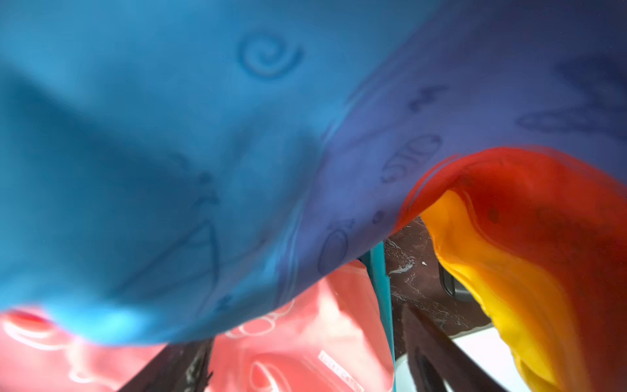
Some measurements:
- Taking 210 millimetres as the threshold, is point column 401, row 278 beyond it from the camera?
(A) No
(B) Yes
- B
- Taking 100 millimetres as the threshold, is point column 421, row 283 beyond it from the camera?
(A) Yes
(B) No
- A
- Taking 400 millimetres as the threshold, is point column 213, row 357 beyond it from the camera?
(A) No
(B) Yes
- A
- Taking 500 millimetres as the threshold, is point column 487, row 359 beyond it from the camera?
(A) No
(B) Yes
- A
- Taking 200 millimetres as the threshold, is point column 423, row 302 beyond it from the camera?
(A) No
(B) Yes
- B
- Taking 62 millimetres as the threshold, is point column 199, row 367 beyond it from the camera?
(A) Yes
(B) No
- A
